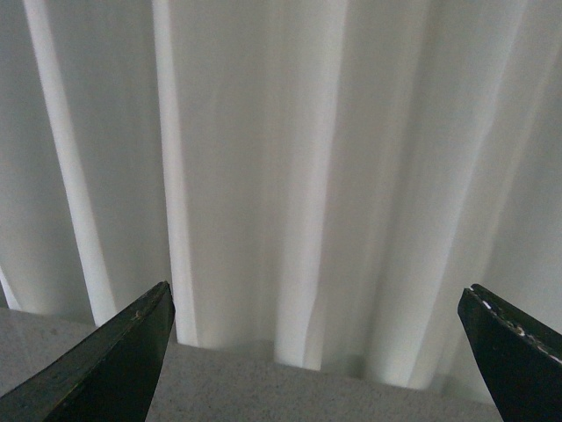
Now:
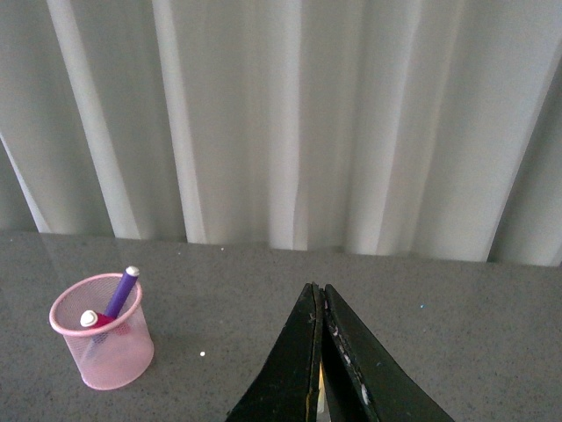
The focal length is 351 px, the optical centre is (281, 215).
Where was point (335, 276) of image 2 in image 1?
[354, 420]
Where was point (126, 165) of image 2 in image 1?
[112, 249]
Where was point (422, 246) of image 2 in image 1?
[465, 376]
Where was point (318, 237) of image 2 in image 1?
[334, 352]
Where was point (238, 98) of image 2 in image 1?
[251, 186]
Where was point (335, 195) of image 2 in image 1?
[360, 305]
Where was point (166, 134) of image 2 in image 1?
[164, 214]
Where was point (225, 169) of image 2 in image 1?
[228, 264]
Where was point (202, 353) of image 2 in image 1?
out of view
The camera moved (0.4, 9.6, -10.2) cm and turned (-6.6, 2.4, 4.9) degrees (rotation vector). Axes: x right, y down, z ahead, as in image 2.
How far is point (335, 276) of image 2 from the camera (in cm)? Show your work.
In image 1: (354, 420)
Lens distortion: small
Corrected for the turn = (354, 420) rotated by (6.6, -2.4, -4.9) degrees = (350, 362)
Parallax in y = 362 - 276 = 86 px
Pixels from centre = 362 - 215 = 147 px
Depth = (focal length * move down - pixels from centre * move ahead) / parallax = (351 * 9.6 - 147 * (-10.2)) / 86 = (3369.6 - (-1499.4)) / 86 = 4869 / 86 = 56.6 cm
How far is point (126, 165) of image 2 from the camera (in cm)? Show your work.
In image 1: (112, 249)
Lens distortion: small
Corrected for the turn = (112, 249) rotated by (6.6, -2.4, -4.9) degrees = (97, 224)
Parallax in y = 224 - 165 = 59 px
Pixels from centre = 224 - 215 = 9 px
Depth = (focal length * move down - pixels from centre * move ahead) / parallax = (351 * 9.6 - 9 * (-10.2)) / 59 = (3369.6 - (-91.8)) / 59 = 3461.4 / 59 = 58.7 cm
